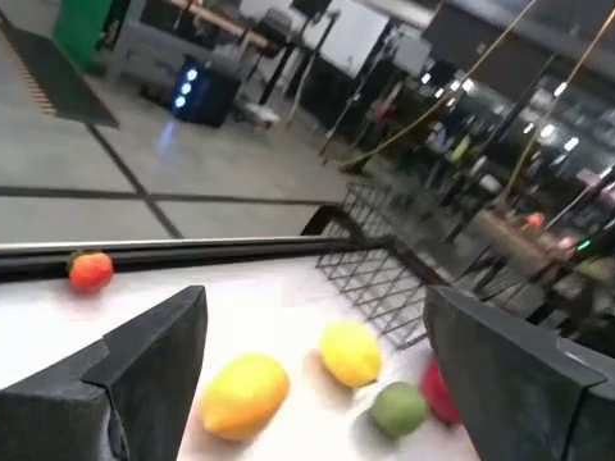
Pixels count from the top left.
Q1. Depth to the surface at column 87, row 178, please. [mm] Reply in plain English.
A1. The surface at column 87, row 178 appears at a camera distance of 1895 mm.

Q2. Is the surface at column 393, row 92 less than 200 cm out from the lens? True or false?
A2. False.

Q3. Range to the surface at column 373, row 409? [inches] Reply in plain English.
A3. The camera sees the surface at column 373, row 409 at a depth of 14.8 in.

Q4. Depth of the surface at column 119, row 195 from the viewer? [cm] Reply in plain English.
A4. The surface at column 119, row 195 appears at a camera distance of 193.1 cm.

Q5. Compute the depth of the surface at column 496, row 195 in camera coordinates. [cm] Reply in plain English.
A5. The distance from the camera to the surface at column 496, row 195 is 402.0 cm.

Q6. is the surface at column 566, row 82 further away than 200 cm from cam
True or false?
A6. True.

